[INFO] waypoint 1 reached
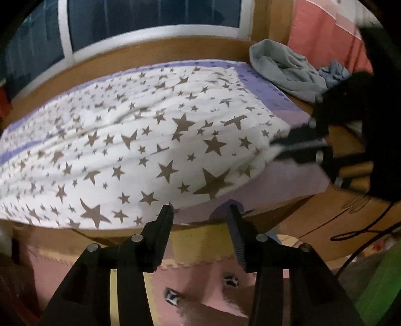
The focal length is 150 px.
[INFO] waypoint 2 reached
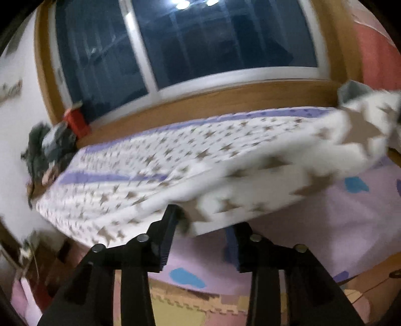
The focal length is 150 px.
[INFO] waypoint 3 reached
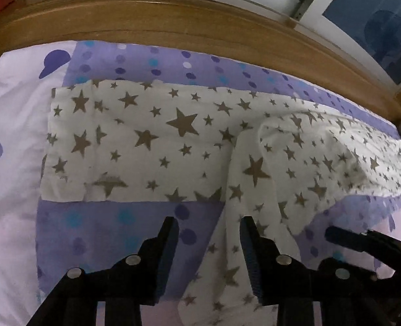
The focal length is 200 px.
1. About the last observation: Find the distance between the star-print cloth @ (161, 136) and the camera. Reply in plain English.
Maybe 0.173 meters.
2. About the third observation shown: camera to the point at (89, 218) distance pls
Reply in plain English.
About 0.126 meters.
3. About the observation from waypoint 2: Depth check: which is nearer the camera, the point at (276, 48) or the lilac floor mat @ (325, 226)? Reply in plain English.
That would be the lilac floor mat @ (325, 226).
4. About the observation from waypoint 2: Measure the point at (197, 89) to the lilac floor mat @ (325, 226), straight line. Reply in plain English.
They're about 0.558 meters apart.
